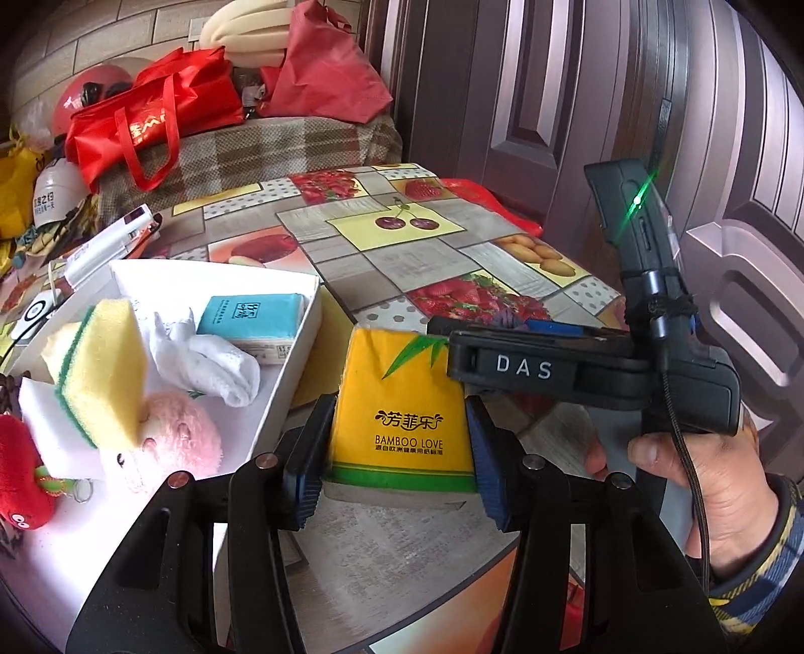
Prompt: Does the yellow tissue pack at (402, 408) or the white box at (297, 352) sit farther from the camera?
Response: white box

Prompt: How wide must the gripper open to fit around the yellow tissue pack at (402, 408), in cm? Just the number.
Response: 4.6

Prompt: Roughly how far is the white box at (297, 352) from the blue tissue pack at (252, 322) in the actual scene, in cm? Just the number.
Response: 4.2

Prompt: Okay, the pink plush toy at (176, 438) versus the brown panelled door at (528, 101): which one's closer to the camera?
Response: pink plush toy

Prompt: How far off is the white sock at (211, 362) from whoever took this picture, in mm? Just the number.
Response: 142

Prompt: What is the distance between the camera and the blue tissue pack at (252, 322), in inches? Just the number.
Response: 7.2

